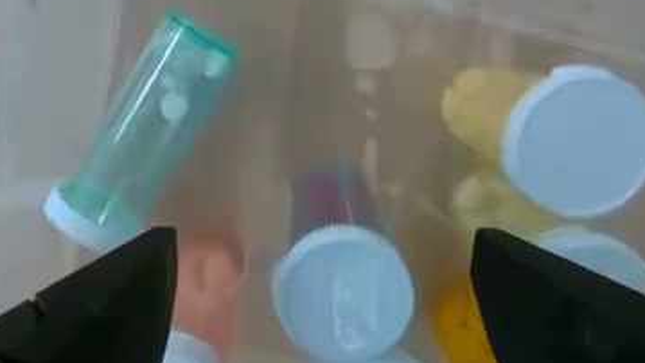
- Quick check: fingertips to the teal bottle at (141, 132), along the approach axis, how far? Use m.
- 0.051m.
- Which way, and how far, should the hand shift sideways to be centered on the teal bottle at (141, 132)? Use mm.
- 48mm left.
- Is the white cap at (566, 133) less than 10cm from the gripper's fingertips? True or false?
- True.
